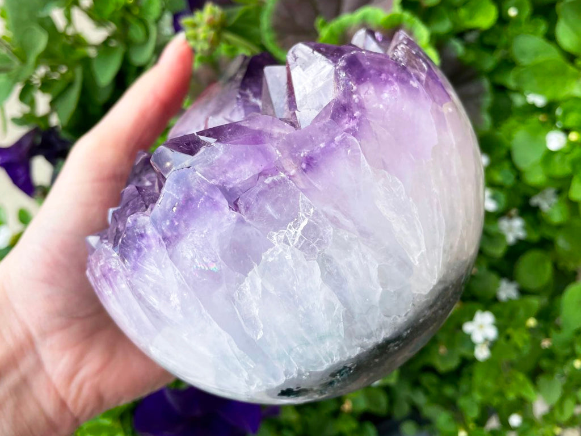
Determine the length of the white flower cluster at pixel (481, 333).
It's 2.3 cm long.
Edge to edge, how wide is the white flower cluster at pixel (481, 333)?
About 1.6 cm, judging by the image.
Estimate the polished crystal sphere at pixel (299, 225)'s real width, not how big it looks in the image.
Around 12.0 cm, I'd say.
